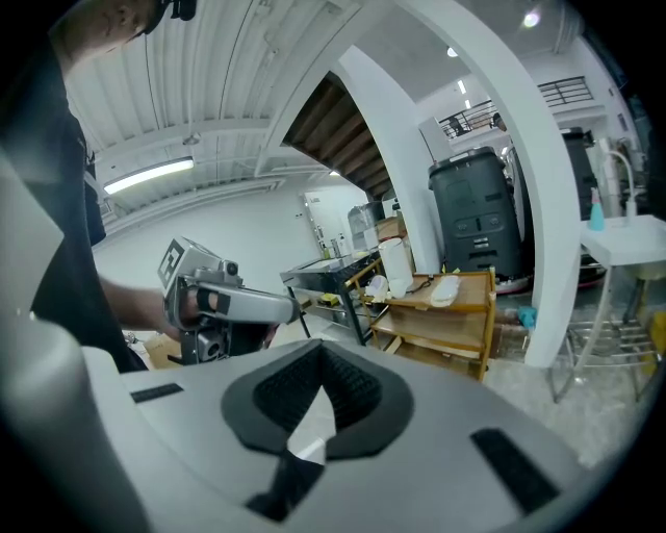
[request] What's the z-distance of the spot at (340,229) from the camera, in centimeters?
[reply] 422.2 cm
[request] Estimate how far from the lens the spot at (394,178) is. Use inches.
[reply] 41.7 in
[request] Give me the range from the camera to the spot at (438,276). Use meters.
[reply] 0.763 m
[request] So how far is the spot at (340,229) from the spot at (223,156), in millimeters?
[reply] 3151 mm
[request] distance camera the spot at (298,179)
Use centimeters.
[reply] 372.4 cm
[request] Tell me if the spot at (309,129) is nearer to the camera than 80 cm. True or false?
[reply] false
